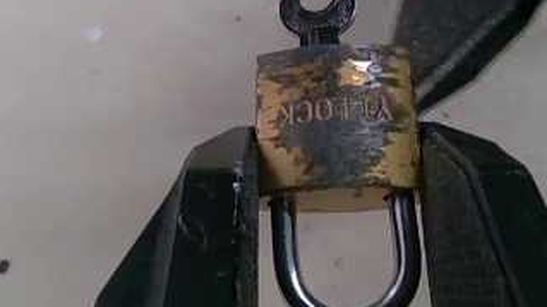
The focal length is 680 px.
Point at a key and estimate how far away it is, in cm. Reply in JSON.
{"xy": [316, 12], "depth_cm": 10.8}
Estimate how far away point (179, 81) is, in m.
0.175
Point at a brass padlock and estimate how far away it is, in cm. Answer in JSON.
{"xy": [336, 124], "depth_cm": 9.2}
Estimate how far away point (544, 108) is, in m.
0.162
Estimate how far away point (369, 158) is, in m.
0.090
